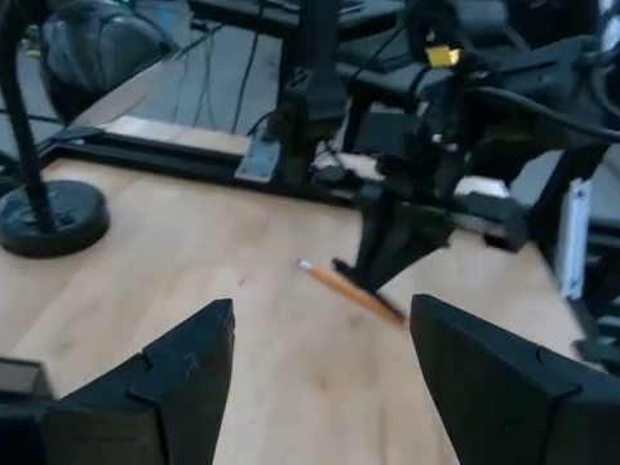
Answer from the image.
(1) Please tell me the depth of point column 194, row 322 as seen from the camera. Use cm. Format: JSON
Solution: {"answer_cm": 8.8}
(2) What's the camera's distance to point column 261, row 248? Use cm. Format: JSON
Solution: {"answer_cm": 51.8}
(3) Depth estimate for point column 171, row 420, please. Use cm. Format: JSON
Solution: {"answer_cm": 6.2}
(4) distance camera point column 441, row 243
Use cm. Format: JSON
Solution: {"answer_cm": 34.5}
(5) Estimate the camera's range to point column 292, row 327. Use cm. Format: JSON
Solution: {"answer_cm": 42.4}
